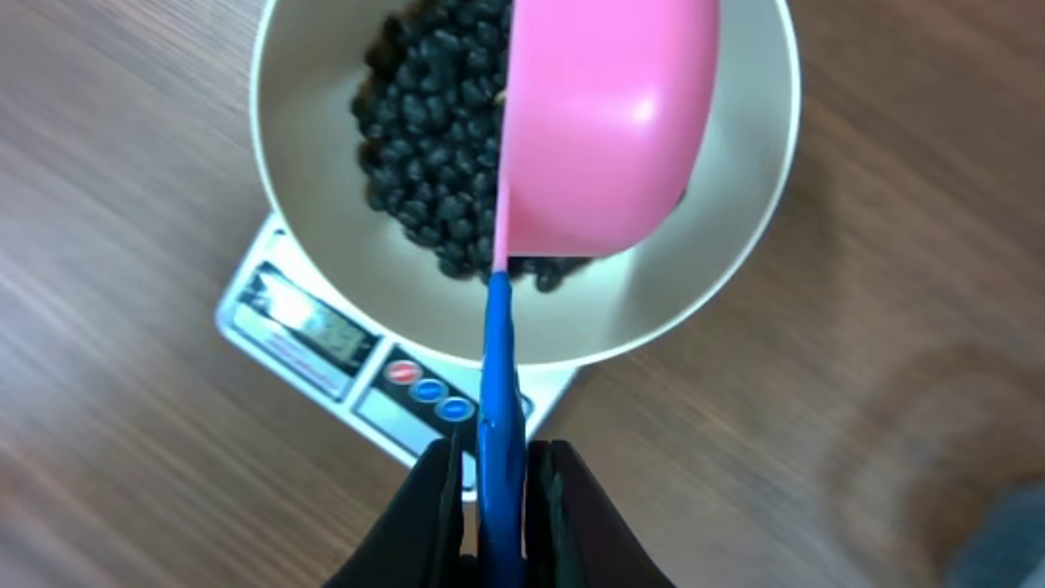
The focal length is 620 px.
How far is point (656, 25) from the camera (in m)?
0.10
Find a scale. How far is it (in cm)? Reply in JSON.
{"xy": [388, 387], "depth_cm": 28.4}
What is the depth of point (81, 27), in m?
0.31
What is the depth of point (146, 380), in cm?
31.5
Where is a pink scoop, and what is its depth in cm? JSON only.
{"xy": [614, 33], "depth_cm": 10.5}
